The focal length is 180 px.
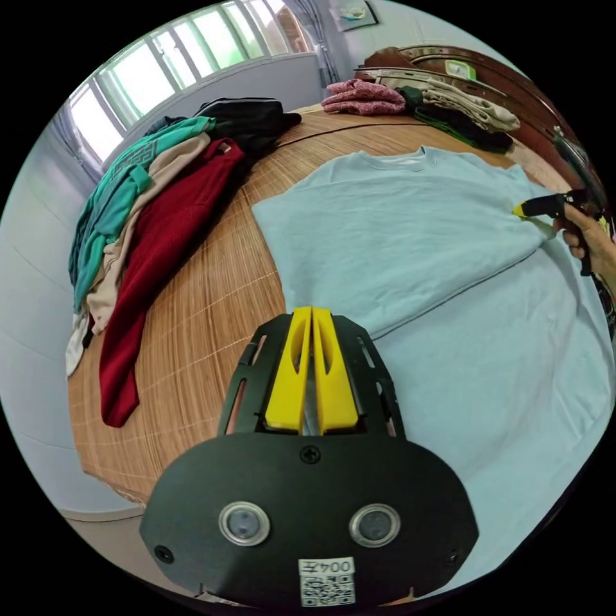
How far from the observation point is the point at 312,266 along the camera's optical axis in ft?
0.77

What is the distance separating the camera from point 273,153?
1.618ft

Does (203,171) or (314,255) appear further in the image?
(203,171)

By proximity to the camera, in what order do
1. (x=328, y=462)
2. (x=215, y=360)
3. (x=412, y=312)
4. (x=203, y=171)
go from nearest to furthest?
1. (x=328, y=462)
2. (x=412, y=312)
3. (x=215, y=360)
4. (x=203, y=171)

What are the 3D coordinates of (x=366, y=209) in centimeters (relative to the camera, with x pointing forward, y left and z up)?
(26.5, -9.4, 17.3)

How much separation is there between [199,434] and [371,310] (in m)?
0.28

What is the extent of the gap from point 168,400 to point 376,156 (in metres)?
0.67

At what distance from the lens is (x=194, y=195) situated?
336 mm

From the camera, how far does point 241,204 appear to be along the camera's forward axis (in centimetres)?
38.1

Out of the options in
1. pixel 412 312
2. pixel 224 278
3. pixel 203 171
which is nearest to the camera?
pixel 412 312

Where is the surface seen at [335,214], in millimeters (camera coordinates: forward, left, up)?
(271, -42, 163)

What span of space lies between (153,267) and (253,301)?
0.27 meters

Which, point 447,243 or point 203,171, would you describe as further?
point 203,171

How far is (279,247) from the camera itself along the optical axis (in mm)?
258

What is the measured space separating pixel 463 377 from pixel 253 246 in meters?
0.36

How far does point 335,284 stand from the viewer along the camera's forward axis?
21.7 centimetres

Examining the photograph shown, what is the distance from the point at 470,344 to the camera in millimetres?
156

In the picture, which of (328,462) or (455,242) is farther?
(455,242)

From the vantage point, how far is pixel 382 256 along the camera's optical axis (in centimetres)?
22.2

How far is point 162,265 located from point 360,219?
40.0cm

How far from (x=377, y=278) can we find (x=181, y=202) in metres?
0.48

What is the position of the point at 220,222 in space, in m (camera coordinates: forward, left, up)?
(0.367, 0.210, 0.214)

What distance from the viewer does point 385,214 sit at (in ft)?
0.83
